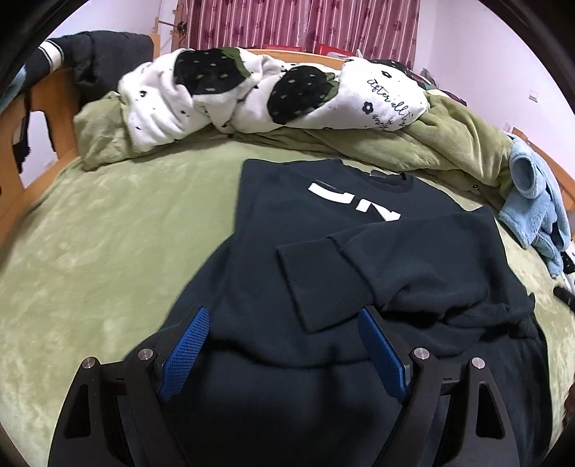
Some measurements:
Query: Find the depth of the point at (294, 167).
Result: 35.1 centimeters
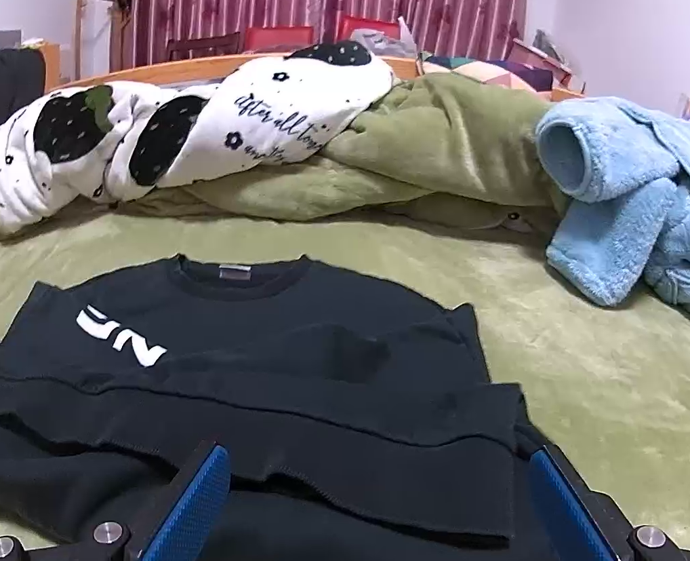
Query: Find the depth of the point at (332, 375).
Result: 31.6 centimeters
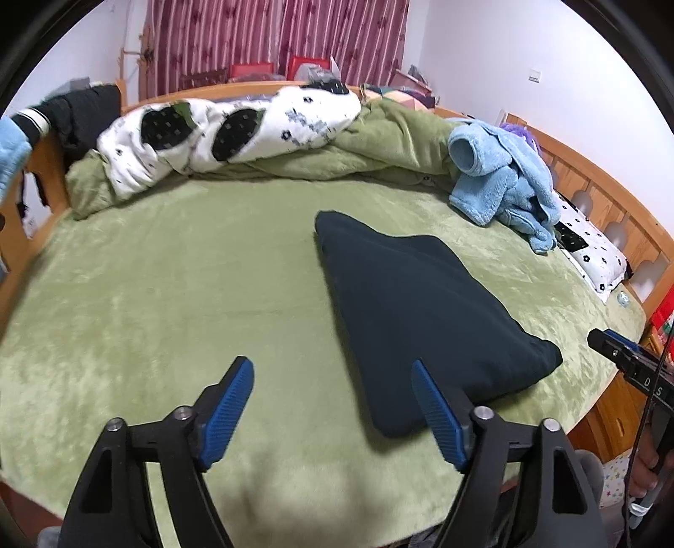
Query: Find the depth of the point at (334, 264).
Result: 35.1 centimeters
